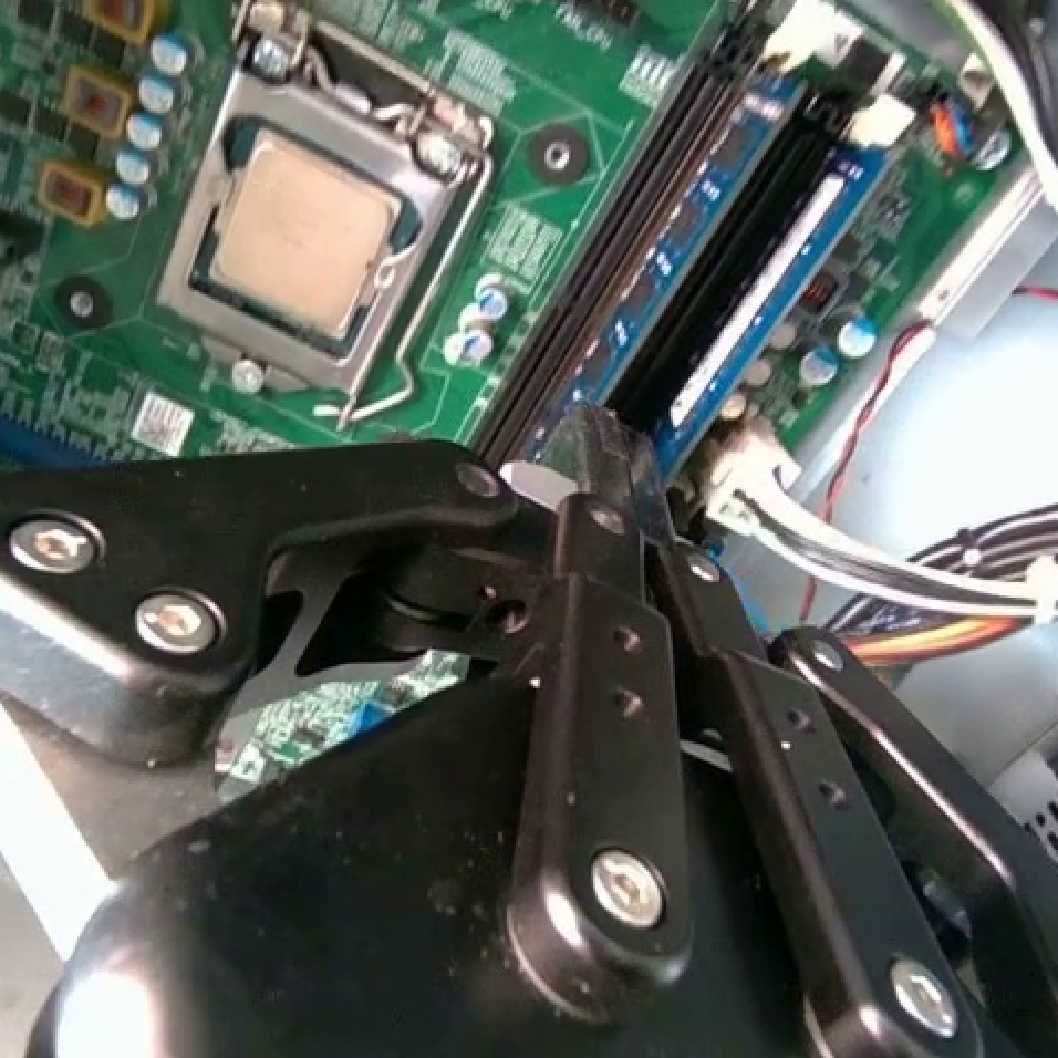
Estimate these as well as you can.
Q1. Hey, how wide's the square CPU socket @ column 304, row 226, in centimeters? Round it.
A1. Somewhere near 3cm.

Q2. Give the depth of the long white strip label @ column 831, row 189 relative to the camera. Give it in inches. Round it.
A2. Its depth is about 6in.

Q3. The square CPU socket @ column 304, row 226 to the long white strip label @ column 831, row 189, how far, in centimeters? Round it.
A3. Looks like 10cm.

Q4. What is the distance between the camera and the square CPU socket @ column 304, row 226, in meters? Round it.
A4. I'd estimate 0.17m.

